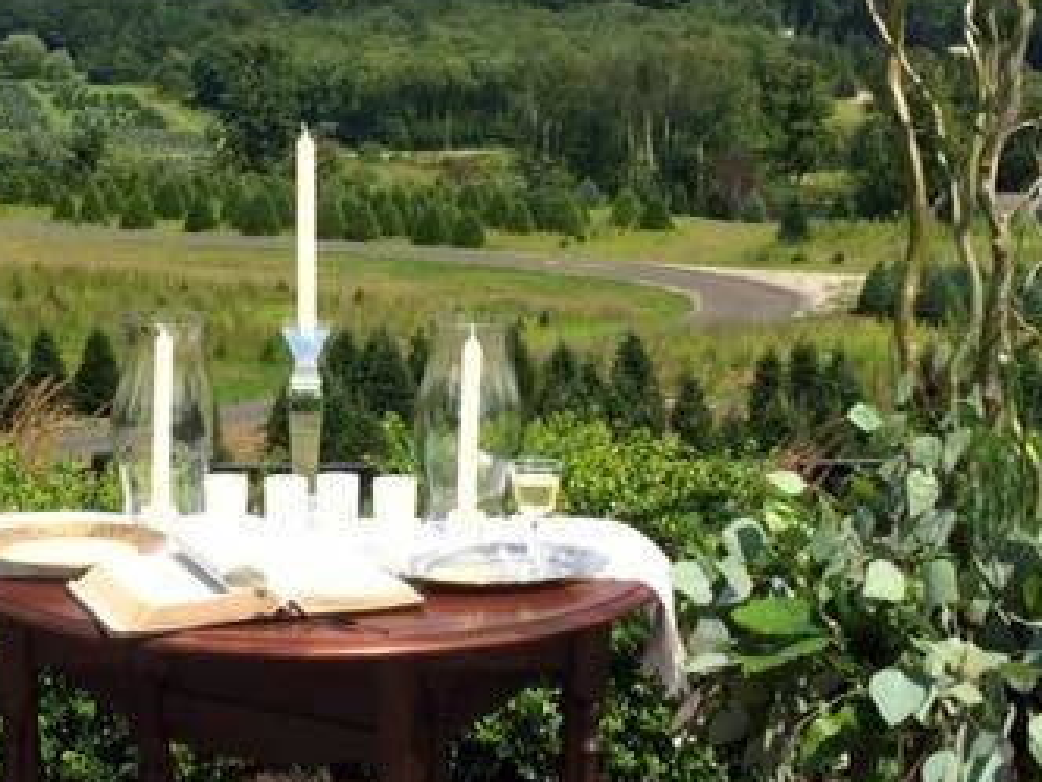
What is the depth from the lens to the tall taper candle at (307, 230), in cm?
362.9
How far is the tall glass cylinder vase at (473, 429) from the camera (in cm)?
357.4
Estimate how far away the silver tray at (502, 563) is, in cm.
329.7
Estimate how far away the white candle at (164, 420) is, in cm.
360.7
